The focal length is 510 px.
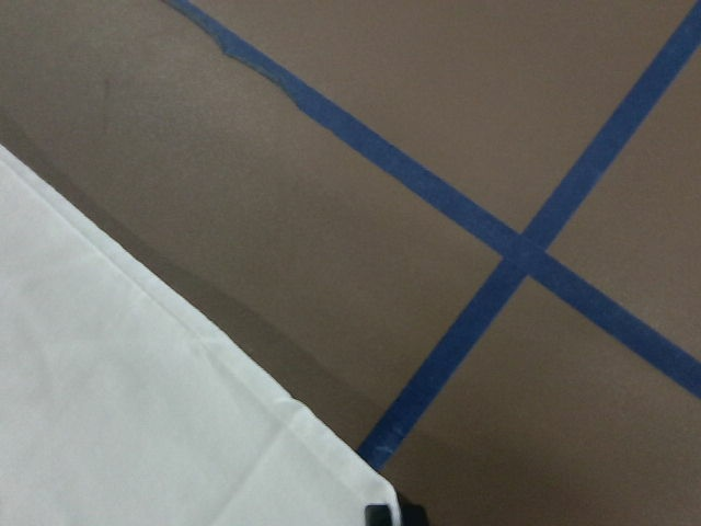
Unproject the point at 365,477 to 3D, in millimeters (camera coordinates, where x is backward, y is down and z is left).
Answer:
(-155, 66, -4)

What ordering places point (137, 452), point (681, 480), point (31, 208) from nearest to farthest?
point (681, 480) < point (137, 452) < point (31, 208)

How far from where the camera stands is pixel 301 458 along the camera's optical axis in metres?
0.163

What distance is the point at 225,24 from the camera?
0.687 feet

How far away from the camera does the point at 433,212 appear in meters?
0.184

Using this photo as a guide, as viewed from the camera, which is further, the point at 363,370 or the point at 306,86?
the point at 306,86

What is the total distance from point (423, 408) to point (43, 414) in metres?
0.140

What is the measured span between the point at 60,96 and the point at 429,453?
0.204 metres

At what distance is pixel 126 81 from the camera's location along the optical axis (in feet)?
0.689

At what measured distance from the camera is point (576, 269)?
0.573 ft

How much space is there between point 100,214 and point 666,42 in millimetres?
224

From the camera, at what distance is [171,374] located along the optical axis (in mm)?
182

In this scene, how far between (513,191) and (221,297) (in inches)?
4.46

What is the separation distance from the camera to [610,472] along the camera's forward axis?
162 millimetres

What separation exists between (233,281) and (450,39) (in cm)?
12.4

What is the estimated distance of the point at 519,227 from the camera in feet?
0.589

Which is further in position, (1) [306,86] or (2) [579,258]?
(1) [306,86]

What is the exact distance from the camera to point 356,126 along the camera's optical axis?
0.637 feet

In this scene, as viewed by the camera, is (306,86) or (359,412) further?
(306,86)

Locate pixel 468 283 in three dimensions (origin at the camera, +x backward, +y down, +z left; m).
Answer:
(-0.178, 0.008, -0.041)

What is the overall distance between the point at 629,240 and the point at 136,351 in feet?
0.592

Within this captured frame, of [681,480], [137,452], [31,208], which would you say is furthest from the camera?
[31,208]

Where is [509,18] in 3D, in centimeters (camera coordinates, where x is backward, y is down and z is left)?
(-19.4, -9.4, -6.1)
